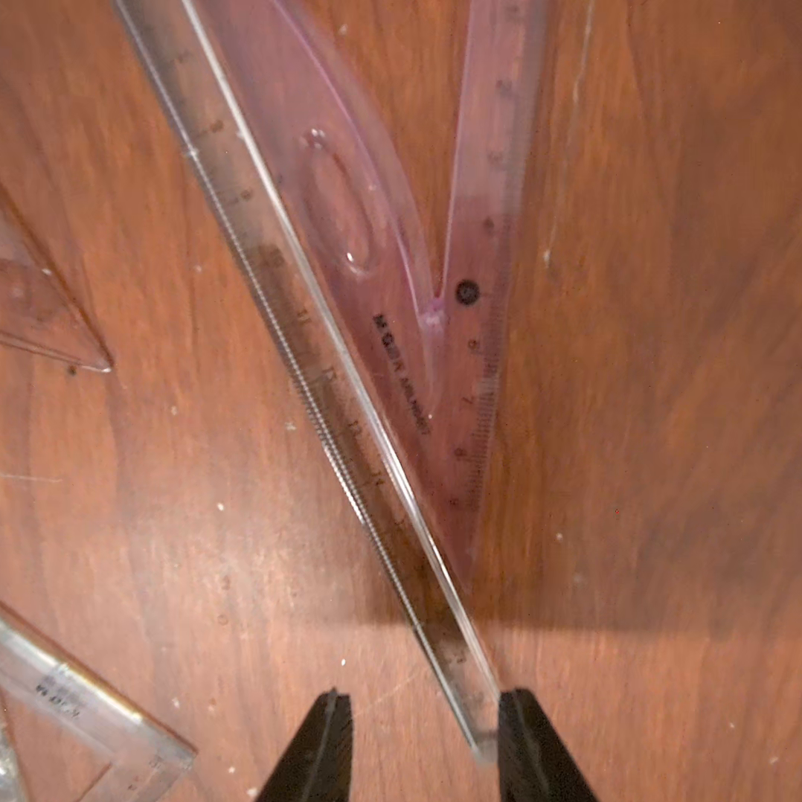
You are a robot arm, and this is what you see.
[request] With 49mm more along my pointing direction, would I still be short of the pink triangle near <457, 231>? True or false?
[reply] False
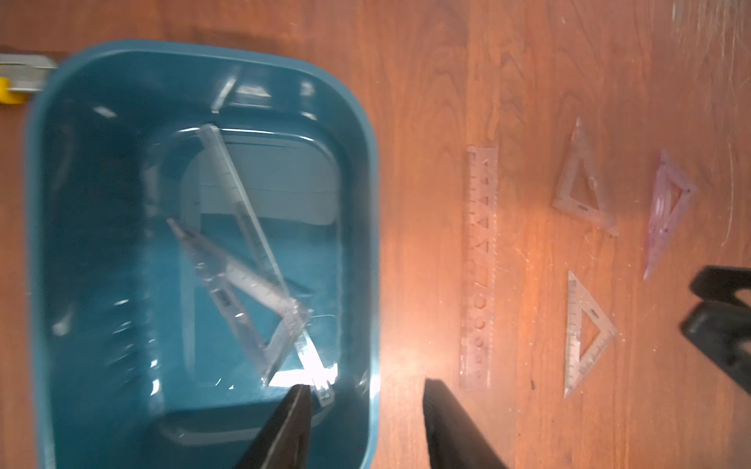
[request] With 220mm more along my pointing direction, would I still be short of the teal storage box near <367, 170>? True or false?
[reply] False
